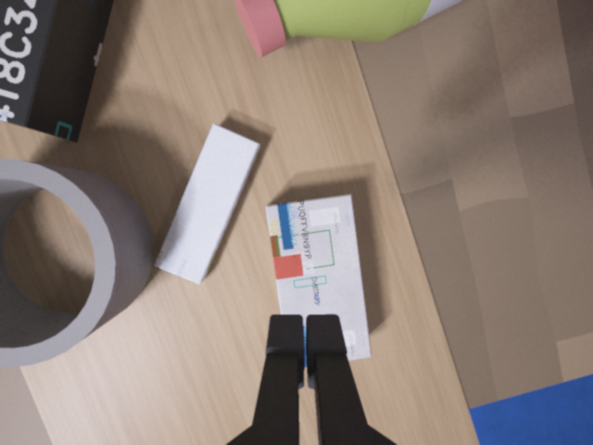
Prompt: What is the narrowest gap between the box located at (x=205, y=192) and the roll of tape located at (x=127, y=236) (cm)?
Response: 0.5 centimeters.

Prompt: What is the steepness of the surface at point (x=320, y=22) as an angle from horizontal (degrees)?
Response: 70 degrees.

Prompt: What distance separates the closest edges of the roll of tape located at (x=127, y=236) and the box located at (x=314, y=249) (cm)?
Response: 7.0 centimeters.

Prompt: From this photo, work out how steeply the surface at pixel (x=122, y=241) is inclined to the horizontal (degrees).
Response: 90 degrees.

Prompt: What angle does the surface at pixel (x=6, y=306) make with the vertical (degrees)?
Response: 0 degrees.

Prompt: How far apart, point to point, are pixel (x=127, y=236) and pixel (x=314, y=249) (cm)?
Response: 9.6 centimeters.

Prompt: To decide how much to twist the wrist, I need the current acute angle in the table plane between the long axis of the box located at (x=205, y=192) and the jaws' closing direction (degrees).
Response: 67 degrees.

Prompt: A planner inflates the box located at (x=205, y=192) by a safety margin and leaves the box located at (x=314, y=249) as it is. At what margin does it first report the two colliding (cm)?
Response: 1.7 centimeters.

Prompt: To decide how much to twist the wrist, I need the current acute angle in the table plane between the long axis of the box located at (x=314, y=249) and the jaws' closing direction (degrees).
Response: 82 degrees.

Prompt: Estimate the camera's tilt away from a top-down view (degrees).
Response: 5 degrees.

